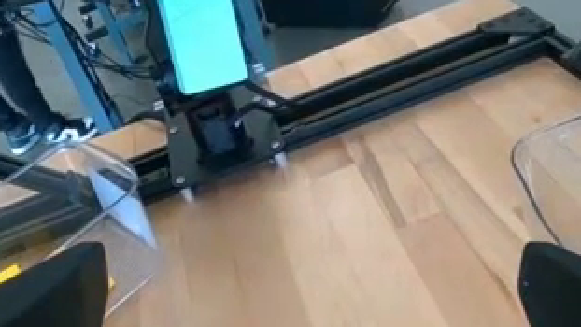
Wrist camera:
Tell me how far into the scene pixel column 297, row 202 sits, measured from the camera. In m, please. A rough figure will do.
0.59 m, roughly.
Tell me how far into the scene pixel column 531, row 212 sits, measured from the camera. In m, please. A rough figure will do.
0.49 m, roughly.
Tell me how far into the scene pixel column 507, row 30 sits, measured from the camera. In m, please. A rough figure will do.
0.69 m, roughly.
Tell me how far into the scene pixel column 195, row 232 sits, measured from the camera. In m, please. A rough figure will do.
0.60 m, roughly.
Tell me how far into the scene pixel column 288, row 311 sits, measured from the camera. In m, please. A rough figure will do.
0.49 m, roughly.
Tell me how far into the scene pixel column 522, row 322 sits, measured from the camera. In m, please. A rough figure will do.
0.43 m, roughly.
